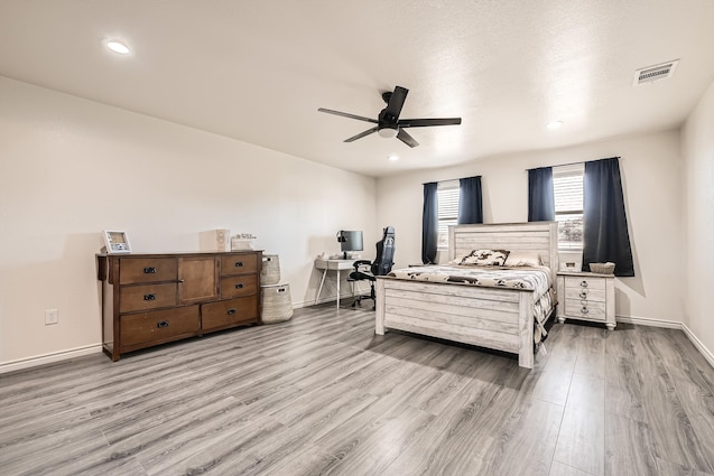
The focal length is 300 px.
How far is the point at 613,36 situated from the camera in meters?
2.01

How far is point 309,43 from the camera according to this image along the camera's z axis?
211cm

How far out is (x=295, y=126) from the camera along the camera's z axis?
11.9ft

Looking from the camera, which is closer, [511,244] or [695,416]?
[695,416]

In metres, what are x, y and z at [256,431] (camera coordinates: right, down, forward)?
(-0.59, 1.13, 1.73)

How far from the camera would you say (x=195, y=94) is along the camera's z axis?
2.87m

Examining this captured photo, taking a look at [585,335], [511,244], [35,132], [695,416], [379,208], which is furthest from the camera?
[379,208]

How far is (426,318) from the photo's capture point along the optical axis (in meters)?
3.20

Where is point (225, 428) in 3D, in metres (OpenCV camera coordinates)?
(-0.78, 1.13, 1.76)

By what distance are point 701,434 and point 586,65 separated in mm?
2567

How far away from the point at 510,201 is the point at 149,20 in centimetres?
495

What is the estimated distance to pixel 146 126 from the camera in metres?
3.34

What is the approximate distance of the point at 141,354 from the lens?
9.68ft

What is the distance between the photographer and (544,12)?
180cm

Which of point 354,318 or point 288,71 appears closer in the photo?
point 288,71

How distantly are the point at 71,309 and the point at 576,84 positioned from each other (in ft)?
16.9

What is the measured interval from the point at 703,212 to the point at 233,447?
4483 mm

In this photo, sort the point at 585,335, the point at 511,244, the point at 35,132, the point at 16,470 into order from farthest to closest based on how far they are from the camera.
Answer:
the point at 511,244 → the point at 585,335 → the point at 35,132 → the point at 16,470

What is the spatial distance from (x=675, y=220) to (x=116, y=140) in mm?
6619

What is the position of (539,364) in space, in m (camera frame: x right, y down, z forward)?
(1.64, 1.14, 2.66)

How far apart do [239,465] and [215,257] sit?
252cm

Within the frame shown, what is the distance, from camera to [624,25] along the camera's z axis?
190 centimetres
